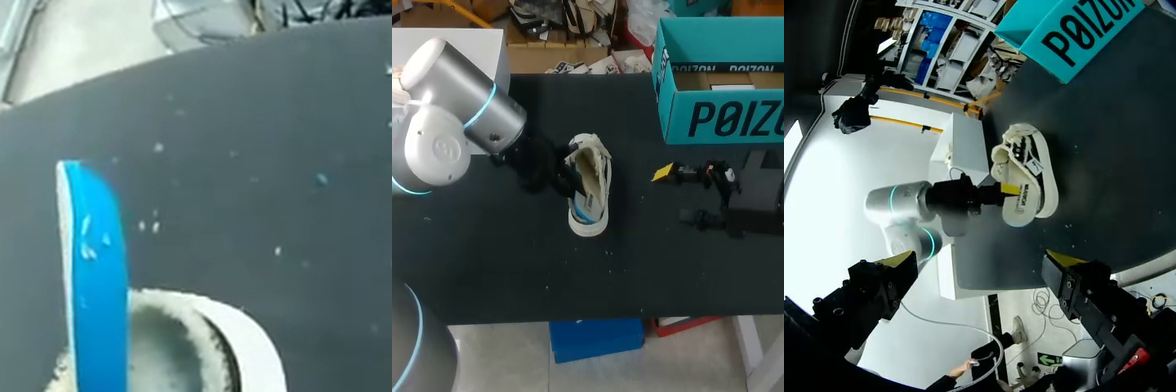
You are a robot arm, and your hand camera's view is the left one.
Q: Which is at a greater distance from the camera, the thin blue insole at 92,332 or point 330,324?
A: point 330,324
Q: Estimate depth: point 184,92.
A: 225 millimetres
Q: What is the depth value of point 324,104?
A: 183 millimetres
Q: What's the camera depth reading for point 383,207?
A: 156 millimetres
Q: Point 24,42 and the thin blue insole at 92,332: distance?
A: 2027 millimetres
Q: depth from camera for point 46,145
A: 270 millimetres
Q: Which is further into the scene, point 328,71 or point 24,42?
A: point 24,42
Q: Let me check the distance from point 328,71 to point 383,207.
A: 71 millimetres
